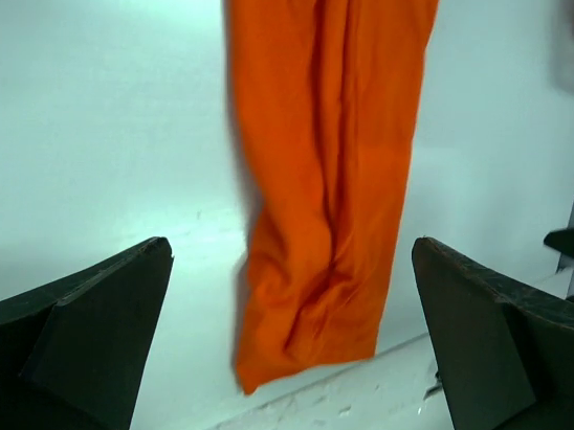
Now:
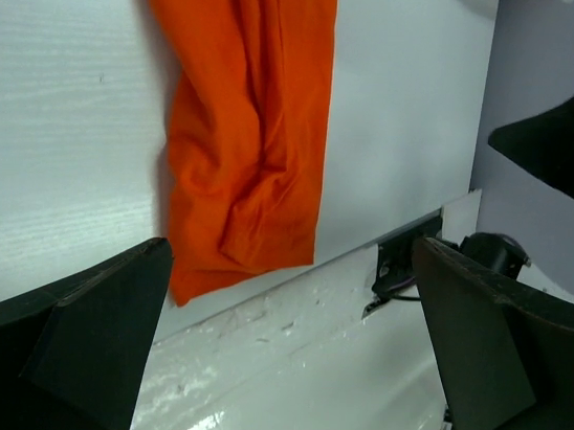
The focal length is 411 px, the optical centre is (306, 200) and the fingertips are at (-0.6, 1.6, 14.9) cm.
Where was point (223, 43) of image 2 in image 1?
[304, 175]
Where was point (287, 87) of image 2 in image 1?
[360, 204]
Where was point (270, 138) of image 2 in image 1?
[340, 252]
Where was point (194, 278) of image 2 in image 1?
[260, 371]
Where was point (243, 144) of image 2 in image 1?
[314, 259]
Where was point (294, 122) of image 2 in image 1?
[364, 236]
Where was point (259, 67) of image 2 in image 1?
[334, 192]
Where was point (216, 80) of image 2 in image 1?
[293, 213]
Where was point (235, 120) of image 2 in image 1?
[308, 242]
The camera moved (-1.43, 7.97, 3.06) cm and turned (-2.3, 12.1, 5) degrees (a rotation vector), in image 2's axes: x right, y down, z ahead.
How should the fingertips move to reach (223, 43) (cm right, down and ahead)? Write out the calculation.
Match in image 1: (304, 175)
Lens distortion: small
Corrected for the turn = (304, 175) rotated by (2.3, -12.1, -5) degrees = (213, 162)
Disparity in y = 162 − 43 = 119 px
Pixels from centre = 162 − 200 = -38 px
Depth = (focal length × move down − pixels from centre × move ahead) / disparity = (411 × 7.97 − (-38) × 3.06) / 119 = (3275.67 − (-116.28)) / 119 = 3391.95 / 119 = 28.5 cm
Right of the camera = (x − centre x) × depth / focal length = (223 − 306) × 28.5 / 411 = -5.8 cm
Down from the camera = (y − centre y) × depth / focal length = (43 − 200) × 28.5 / 411 = -10.9 cm
Offset = (right, down, depth) − fingertips = (-5.8, -10.9, 28.5) − (-0.6, 1.6, 14.9) = (-5.2, -12.5, 13.6) cm
Between the fingers? no
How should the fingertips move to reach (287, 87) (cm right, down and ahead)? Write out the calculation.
Match in image 1: (360, 204)
Lens distortion: small
Corrected for the turn = (360, 204) rotated by (2.3, -12.1, -5) degrees = (272, 187)
Disparity in y = 187 − 87 = 100 px
Pixels from centre = 187 − 200 = -13 px
Depth = (focal length × move down − pixels from centre × move ahead) / disparity = (411 × 7.97 − (-13) × 3.06) / 100 = (3275.67 − (-39.78)) / 100 = 3315.45 / 100 = 33.2 cm
Right of the camera = (x − centre x) × depth / focal length = (287 − 306) × 33.2 / 411 = -1.5 cm
Down from the camera = (y − centre y) × depth / focal length = (87 − 200) × 33.2 / 411 = -9.1 cm
Offset = (right, down, depth) − fingertips = (-1.5, -9.1, 33.2) − (-0.6, 1.6, 14.9) = (-0.9, -10.7, 18.3) cm
Between the fingers? no
